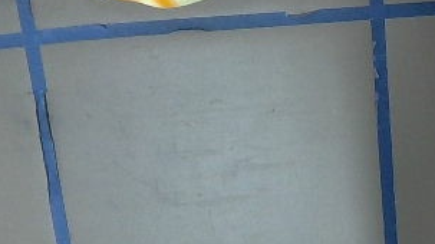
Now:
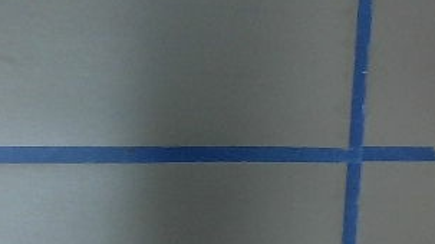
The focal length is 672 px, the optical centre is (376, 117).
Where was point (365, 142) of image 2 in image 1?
out of view
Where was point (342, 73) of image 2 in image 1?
out of view
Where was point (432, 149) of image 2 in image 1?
out of view
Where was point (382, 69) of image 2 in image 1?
out of view
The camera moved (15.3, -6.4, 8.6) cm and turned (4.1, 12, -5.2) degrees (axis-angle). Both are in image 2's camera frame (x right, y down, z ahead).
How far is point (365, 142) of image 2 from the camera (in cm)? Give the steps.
In image 1: out of view, so can't triangulate
Depth ≈ 43.7 cm
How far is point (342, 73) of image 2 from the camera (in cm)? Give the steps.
In image 1: out of view, so can't triangulate
Depth ≈ 42.7 cm
